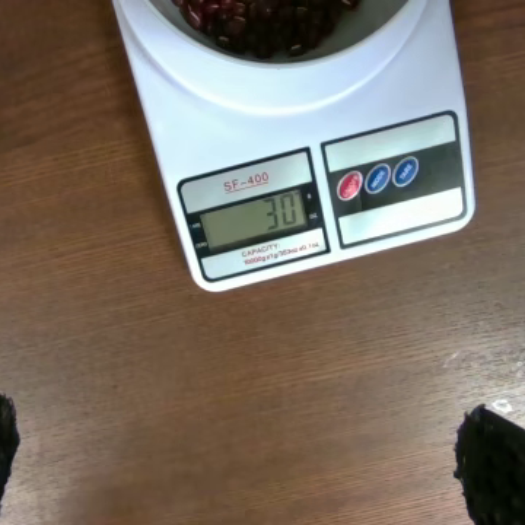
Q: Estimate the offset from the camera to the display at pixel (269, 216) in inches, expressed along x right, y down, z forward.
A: (0.5, -0.9, 9.5)
